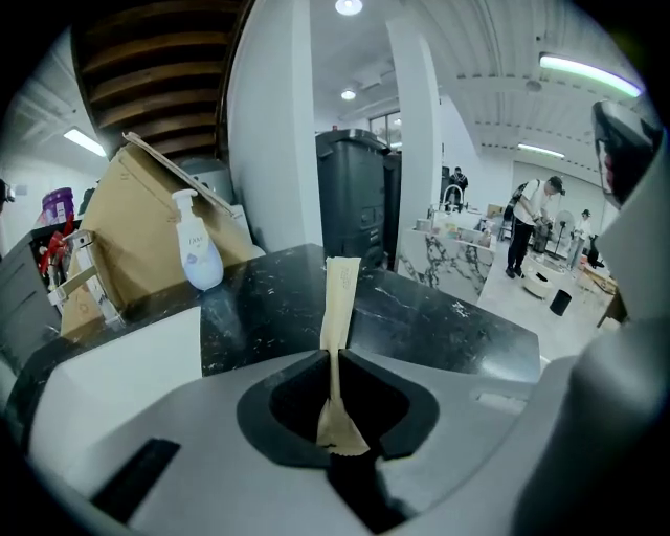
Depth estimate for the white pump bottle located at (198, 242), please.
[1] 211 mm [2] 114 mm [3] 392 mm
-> [1] 211 mm
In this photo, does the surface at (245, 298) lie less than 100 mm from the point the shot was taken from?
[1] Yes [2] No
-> [2] No
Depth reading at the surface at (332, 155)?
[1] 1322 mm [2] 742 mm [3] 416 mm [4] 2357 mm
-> [2] 742 mm
